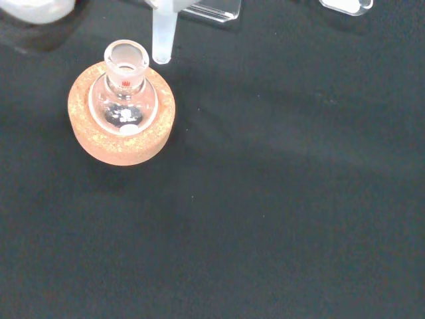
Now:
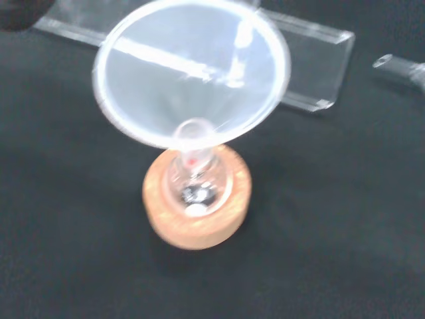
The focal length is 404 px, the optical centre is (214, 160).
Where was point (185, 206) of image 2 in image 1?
[118, 126]
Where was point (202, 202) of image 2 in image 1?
[134, 121]
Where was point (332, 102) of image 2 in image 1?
[238, 12]
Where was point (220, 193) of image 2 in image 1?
[149, 111]
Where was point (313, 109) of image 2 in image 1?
[222, 20]
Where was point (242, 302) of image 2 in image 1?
[179, 204]
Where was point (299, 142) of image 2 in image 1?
[211, 54]
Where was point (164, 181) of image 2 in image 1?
[90, 104]
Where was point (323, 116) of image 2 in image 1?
[231, 27]
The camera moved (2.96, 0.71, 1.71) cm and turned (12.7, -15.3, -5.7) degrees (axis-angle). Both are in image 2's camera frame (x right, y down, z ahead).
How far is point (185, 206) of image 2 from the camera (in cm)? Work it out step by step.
In image 1: (118, 126)
Lens distortion: small
Corrected for the turn = (118, 126) rotated by (-12.7, 15.3, 5.7) degrees = (227, 212)
Shift in x = 227 − 185 = 42 px
Pixels from centre = 227 − 214 = 13 px
Depth = (focal length × move right − pixels from centre × move ahead) ÷ shift = (404 × 2.96 − 13 × 1.71) ÷ 42 = (1195.84 − 22.23) ÷ 42 = 1173.61 ÷ 42 = 27.9 cm
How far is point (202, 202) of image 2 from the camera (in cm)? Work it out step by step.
In image 1: (134, 121)
Lens distortion: small
Corrected for the turn = (134, 121) rotated by (-12.7, 15.3, 5.7) degrees = (243, 209)
Shift in x = 243 − 202 = 41 px
Pixels from centre = 243 − 214 = 29 px
Depth = (focal length × move right − pixels from centre × move ahead) ÷ shift = (404 × 2.96 − 29 × 1.71) ÷ 41 = (1195.84 − 49.59) ÷ 41 = 1146.25 ÷ 41 = 28.0 cm
